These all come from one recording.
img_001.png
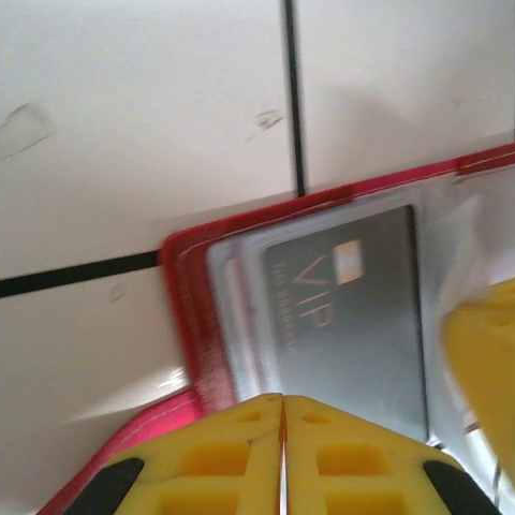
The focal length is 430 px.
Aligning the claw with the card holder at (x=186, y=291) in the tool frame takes 0.024 metres left and 0.019 metres up.
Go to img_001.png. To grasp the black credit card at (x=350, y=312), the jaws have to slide right.
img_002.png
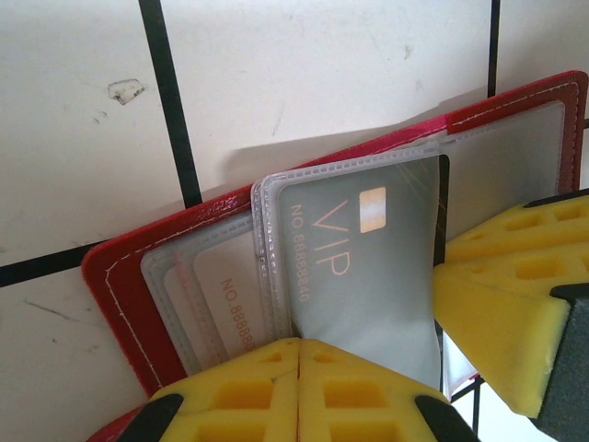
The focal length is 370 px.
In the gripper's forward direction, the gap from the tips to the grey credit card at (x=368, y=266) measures 0.014 metres.
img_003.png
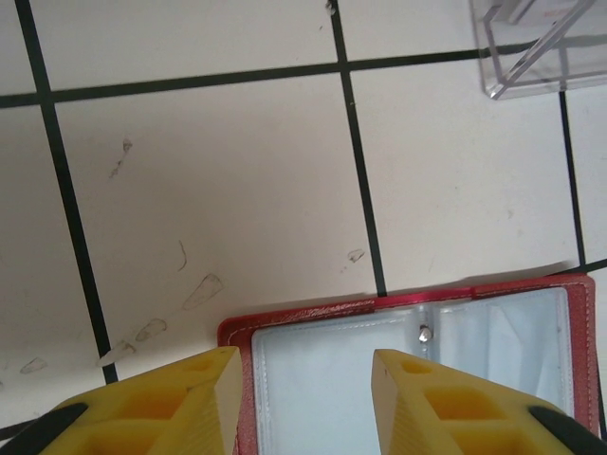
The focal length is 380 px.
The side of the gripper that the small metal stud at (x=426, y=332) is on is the right.
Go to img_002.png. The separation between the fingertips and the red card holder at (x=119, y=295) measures 0.046 metres.
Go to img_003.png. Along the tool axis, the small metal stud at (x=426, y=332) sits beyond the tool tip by 0.045 metres.
